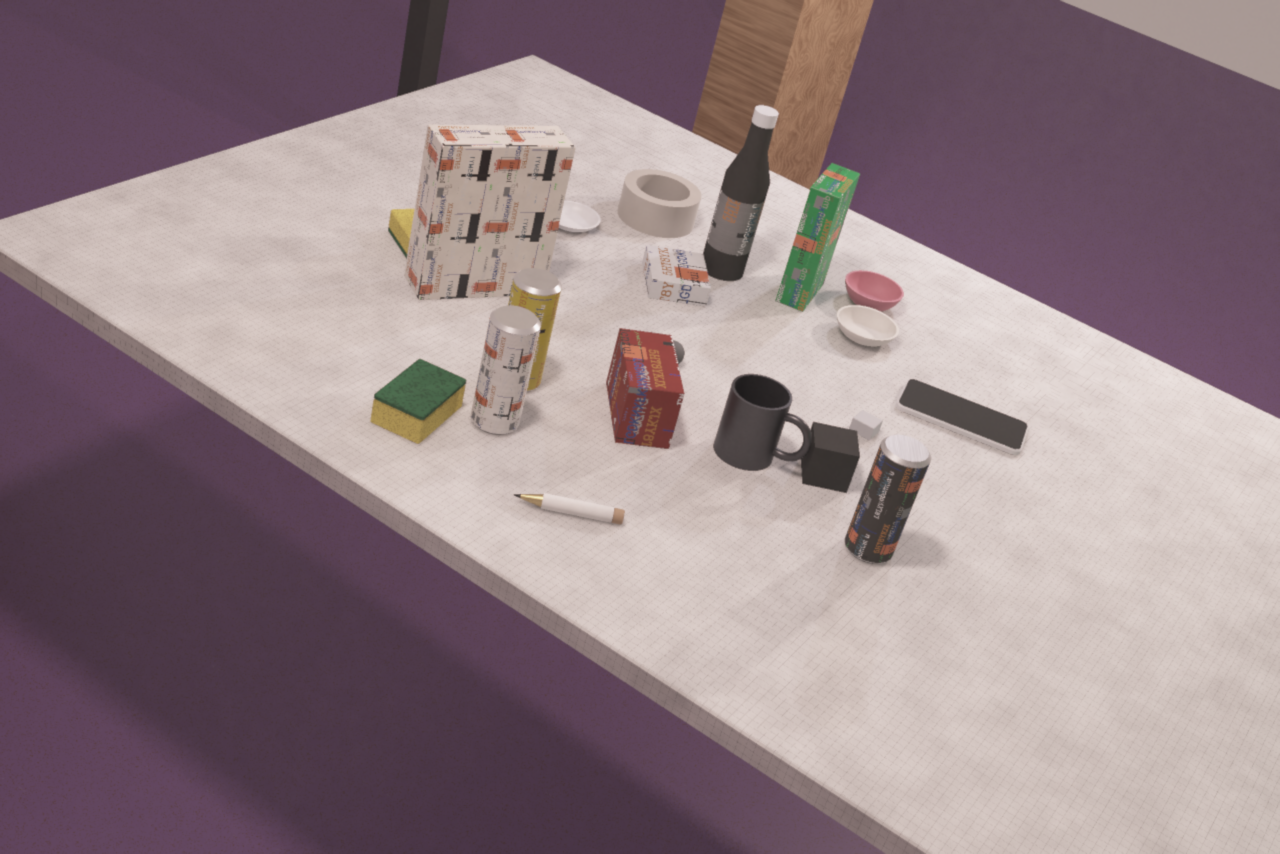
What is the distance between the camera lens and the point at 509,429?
1.657 meters

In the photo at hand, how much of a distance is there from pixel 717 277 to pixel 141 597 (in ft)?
3.228

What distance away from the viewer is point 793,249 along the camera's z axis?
1.996 meters

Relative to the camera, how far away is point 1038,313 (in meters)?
2.182

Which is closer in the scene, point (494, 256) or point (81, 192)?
point (494, 256)

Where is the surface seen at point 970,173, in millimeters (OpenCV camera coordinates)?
(922, -707, 4354)

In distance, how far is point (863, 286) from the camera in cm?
210.8

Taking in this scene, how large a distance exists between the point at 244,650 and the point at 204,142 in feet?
5.337

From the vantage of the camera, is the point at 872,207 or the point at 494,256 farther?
the point at 872,207

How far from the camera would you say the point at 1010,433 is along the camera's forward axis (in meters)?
1.881

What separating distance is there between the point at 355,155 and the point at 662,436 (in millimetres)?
699

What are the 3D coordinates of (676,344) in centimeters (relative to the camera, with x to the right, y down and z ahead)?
(4.3, -9.7, 183.4)

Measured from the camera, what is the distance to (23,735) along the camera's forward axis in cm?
205.2

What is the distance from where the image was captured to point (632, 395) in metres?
1.661

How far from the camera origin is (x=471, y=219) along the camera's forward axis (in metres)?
1.810

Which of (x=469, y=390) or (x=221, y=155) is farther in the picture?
(x=221, y=155)

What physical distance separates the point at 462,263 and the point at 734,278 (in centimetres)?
39.8
